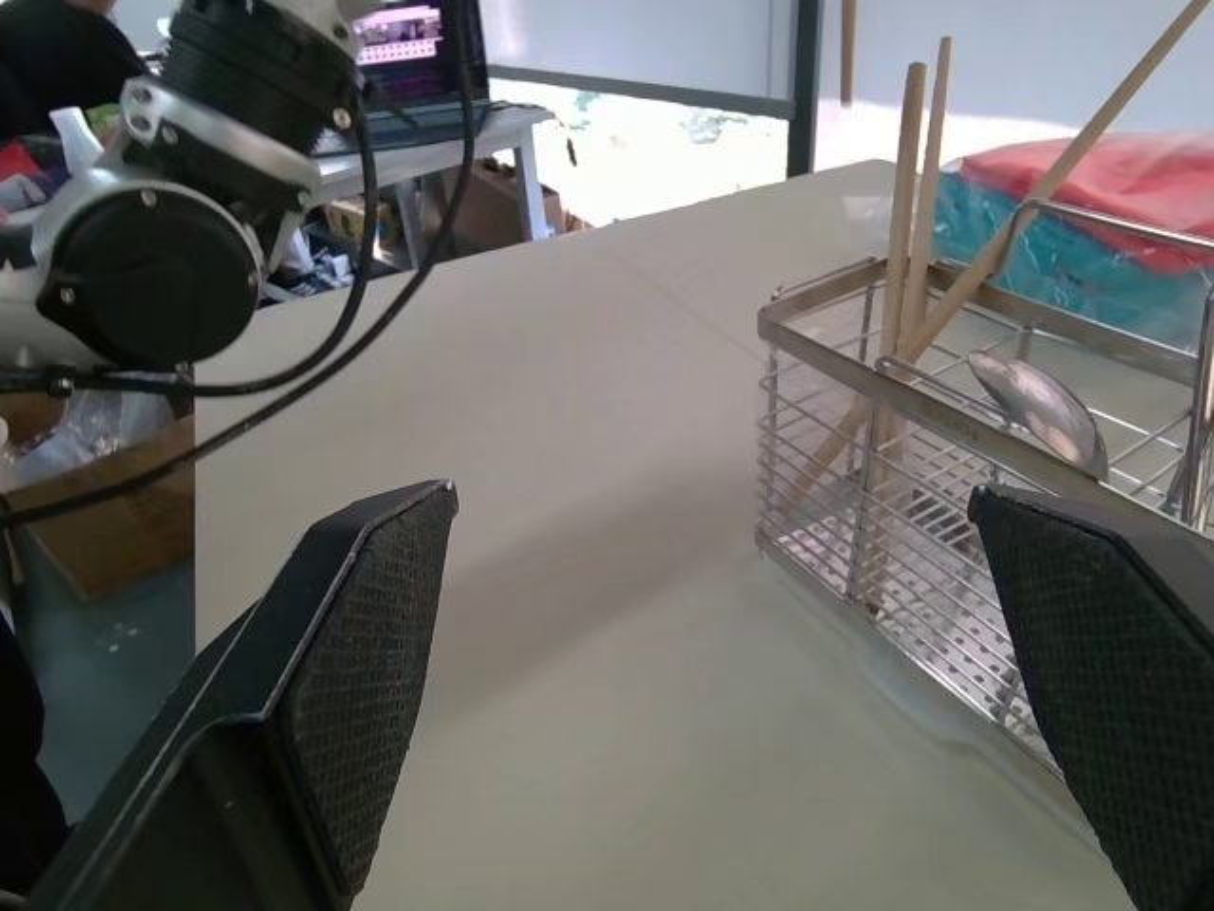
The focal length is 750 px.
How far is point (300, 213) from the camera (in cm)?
28.6
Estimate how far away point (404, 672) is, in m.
0.081
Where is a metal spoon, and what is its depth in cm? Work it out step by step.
Pixel: (1036, 405)
Endpoints: (970, 353), (1107, 455)
Span in the image = sqrt((1107 - 970)**2 + (455 - 353)**2) = 171 px
Physical span ~ 4.7 cm
Depth = focal length * physical span / span in the image = 750 * 4.7 / 171 = 20.6 cm
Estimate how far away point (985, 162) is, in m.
0.585
